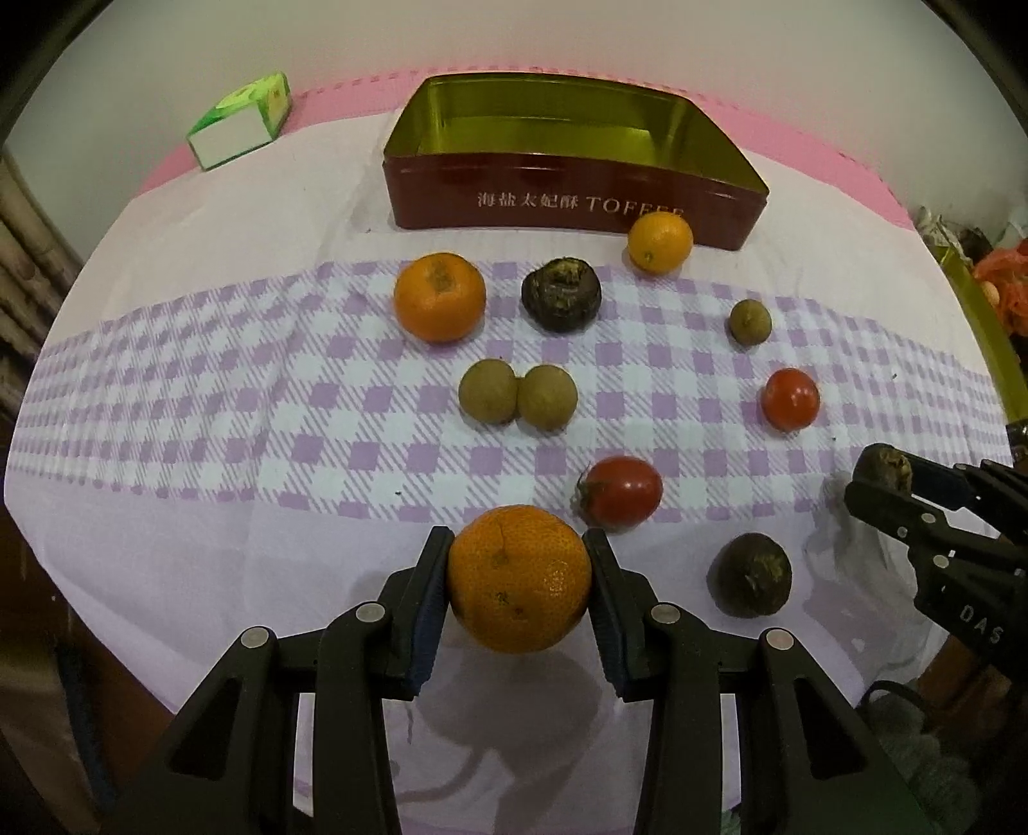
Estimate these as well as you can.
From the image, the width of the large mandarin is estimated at 4 cm.
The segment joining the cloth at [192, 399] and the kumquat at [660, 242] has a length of 27 cm.
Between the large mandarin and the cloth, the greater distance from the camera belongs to the cloth.
